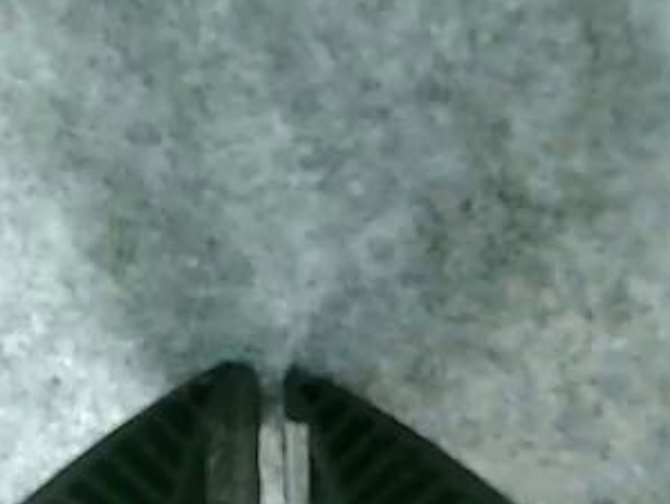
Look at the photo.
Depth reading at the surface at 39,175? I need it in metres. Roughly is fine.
0.13

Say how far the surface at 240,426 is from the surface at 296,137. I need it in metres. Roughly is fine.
0.04

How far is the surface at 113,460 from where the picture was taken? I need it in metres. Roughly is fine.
0.11

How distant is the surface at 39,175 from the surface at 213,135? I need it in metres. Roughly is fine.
0.02

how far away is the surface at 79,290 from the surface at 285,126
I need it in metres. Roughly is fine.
0.04

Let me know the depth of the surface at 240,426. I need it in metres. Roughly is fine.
0.12

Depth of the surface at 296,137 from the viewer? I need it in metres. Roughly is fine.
0.13

